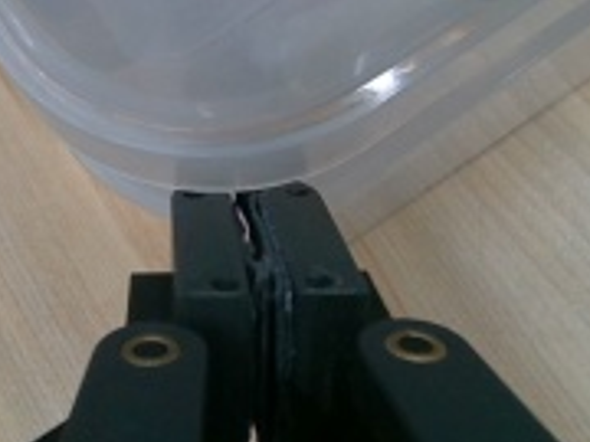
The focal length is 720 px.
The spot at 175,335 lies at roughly 7 centimetres from the camera.
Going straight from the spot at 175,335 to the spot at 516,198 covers 16 centimetres.
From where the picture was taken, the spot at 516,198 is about 21 centimetres away.
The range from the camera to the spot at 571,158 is 21 centimetres.
